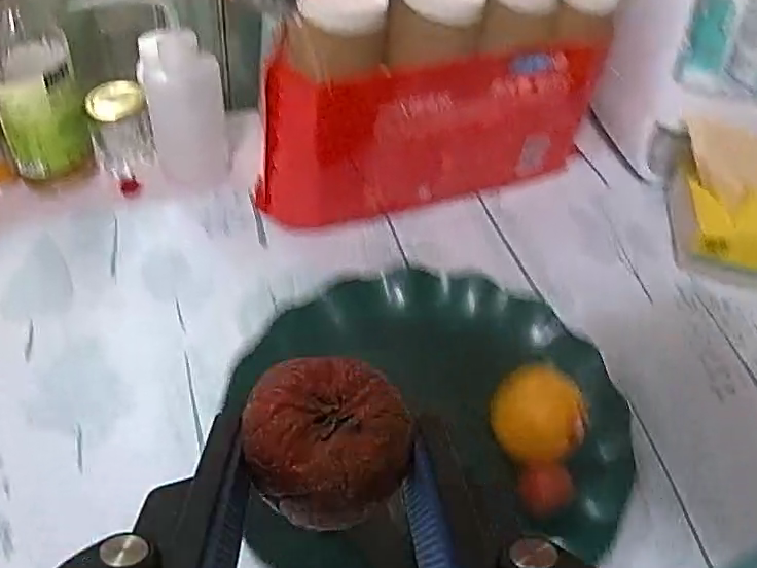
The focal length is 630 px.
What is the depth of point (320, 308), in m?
0.41
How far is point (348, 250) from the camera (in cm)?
47.2
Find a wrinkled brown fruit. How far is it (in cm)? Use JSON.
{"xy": [328, 439], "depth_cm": 10.6}
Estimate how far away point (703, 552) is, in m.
0.30
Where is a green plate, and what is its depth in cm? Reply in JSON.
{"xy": [597, 463], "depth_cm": 33.3}
